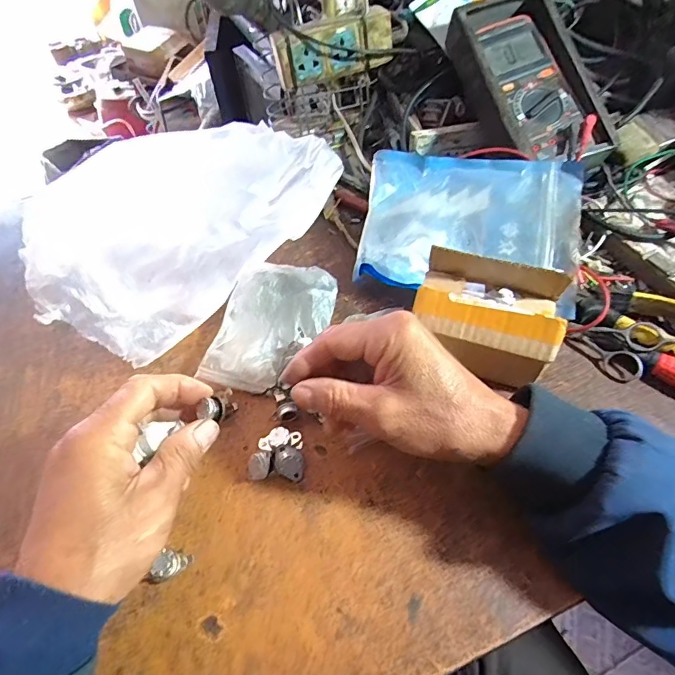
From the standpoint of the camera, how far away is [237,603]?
0.910 ft

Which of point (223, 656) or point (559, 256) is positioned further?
point (559, 256)

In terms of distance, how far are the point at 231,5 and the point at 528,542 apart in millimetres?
553

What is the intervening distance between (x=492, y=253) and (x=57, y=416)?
408 millimetres

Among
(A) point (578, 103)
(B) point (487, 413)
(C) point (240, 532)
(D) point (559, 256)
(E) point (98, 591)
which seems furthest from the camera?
(A) point (578, 103)

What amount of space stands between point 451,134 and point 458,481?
0.421 m

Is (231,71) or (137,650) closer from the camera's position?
(137,650)

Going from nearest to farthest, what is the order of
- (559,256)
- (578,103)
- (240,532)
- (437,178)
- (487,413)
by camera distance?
(487,413) → (240,532) → (559,256) → (437,178) → (578,103)

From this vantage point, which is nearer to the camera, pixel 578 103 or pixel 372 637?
pixel 372 637

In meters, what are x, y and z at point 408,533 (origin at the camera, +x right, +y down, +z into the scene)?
(0.048, 0.132, 0.298)

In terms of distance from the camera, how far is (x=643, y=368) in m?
0.362

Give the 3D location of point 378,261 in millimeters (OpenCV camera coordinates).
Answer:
(39, -71, 416)

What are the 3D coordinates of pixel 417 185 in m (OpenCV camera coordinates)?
(0.082, -0.155, 0.455)

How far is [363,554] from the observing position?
29.2cm

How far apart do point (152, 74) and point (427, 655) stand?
2445mm

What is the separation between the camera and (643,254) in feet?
1.391

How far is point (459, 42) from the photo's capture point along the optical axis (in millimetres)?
505

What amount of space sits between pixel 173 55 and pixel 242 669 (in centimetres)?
235.8

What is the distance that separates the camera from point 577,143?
47.1 centimetres

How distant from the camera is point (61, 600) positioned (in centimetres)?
20.5

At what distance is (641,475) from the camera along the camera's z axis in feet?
0.740

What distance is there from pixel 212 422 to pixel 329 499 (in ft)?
0.329

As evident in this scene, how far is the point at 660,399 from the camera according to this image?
0.356m
